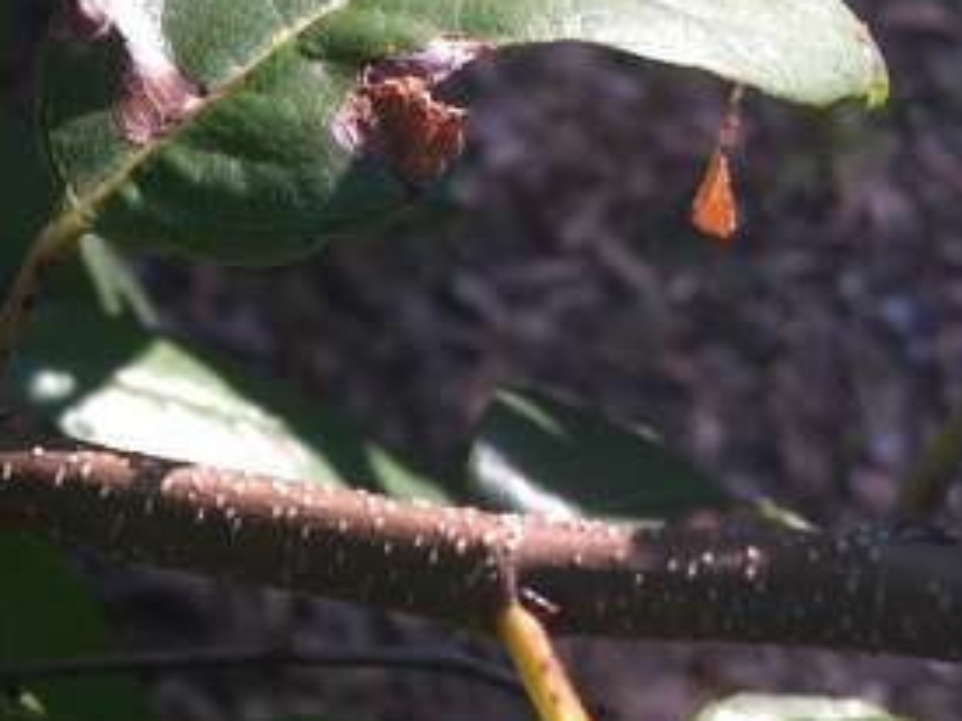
how wide would u say the dried brown object on leaf at pixel 407,113 is
Answer in inches.
Around 0.3 in
